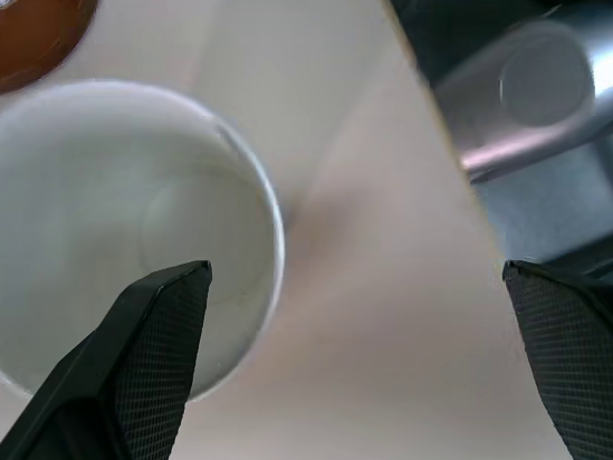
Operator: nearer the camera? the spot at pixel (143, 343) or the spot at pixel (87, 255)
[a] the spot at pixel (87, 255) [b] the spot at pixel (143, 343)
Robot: b
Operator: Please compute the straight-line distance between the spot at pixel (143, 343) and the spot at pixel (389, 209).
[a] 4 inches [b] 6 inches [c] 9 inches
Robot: b
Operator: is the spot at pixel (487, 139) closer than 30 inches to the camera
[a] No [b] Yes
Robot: b
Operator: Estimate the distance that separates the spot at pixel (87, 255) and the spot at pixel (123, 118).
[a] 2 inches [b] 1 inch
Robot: a
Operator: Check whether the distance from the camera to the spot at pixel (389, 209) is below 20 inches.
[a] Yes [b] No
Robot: a
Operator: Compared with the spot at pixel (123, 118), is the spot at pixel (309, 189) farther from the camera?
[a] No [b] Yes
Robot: b
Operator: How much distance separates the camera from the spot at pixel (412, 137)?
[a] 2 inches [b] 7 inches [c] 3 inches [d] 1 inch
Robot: b
